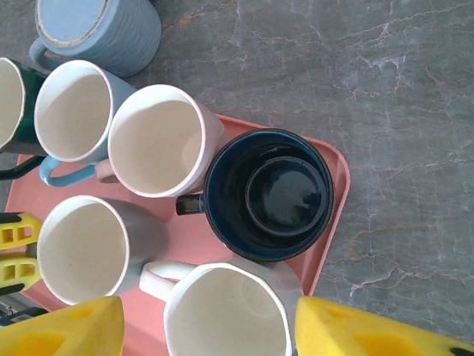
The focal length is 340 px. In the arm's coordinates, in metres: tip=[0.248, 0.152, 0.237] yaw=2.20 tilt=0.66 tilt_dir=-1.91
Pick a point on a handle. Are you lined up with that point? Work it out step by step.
Handle: at (156, 273)
Going straight down, the gripper lands at: (293, 254)
Error right in the image ≈ -0.098 m
Error up in the image ≈ -0.018 m
Image right, in the arm's axes = (cos(yaw), sin(yaw)) = (cos(2.20), sin(2.20)) = (-0.589, 0.808)
Image up, in the arm's axes = (-sin(yaw), cos(yaw)) = (-0.808, -0.589)
Move = error right * image right + error up * image up = -0.098 * (-0.589, 0.808) + (-0.018) * (-0.808, -0.589) = (0.072, -0.069) m
Goal = tip + move = (0.248, 0.152) + (0.072, -0.069) = (0.320, 0.083) m
Distance to move = sqrt(0.072^2 + (-0.069)^2) = 0.100 m
Lined up (within 0.02 m)? 0.100 >= 0.02, so no
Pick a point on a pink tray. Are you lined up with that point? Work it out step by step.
Pink tray: at (194, 243)
Going straight down, the gripper lands at: (293, 254)
Error right in the image ≈ -0.113 m
Error up in the image ≈ -0.004 m
Image right, in the arm's axes = (cos(yaw), sin(yaw)) = (cos(2.20), sin(2.20)) = (-0.589, 0.808)
Image up, in the arm's axes = (-sin(yaw), cos(yaw)) = (-0.808, -0.589)
Move = error right * image right + error up * image up = -0.113 * (-0.589, 0.808) + (-0.004) * (-0.808, -0.589) = (0.070, -0.089) m
Goal = tip + move = (0.248, 0.152) + (0.070, -0.089) = (0.318, 0.063) m
Distance to move = sqrt(0.070^2 + (-0.089)^2) = 0.113 m
Lined up (within 0.02 m)? 0.113 >= 0.02, so no
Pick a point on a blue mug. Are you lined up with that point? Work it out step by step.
Blue mug: at (267, 200)
Going straight down, the gripper lands at: (293, 254)
Error right in the image ≈ -0.036 m
Error up in the image ≈ 0.037 m
Image right, in the arm's axes = (cos(yaw), sin(yaw)) = (cos(2.20), sin(2.20)) = (-0.589, 0.808)
Image up, in the arm's axes = (-sin(yaw), cos(yaw)) = (-0.808, -0.589)
Move = error right * image right + error up * image up = -0.036 * (-0.589, 0.808) + 0.037 * (-0.808, -0.589) = (-0.009, -0.051) m
Goal = tip + move = (0.248, 0.152) + (-0.009, -0.051) = (0.239, 0.101) m
Distance to move = sqrt((-0.009)^2 + (-0.051)^2) = 0.052 m
Lined up (within 0.02 m)? 0.052 >= 0.02, so no
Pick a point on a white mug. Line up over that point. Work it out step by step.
White mug: at (211, 353)
Going straight down, the gripper lands at: (293, 254)
Error right in the image ≈ -0.056 m
Error up in the image ≈ -0.070 m
Image right, in the arm's axes = (cos(yaw), sin(yaw)) = (cos(2.20), sin(2.20)) = (-0.589, 0.808)
Image up, in the arm's axes = (-sin(yaw), cos(yaw)) = (-0.808, -0.589)
Move = error right * image right + error up * image up = -0.056 * (-0.589, 0.808) + (-0.070) * (-0.808, -0.589) = (0.090, -0.004) m
Goal = tip + move = (0.248, 0.152) + (0.090, -0.004) = (0.338, 0.148) m
Distance to move = sqrt(0.090^2 + (-0.004)^2) = 0.090 m
Lined up before the move (within 0.02 m)? 0.090 >= 0.02, so no
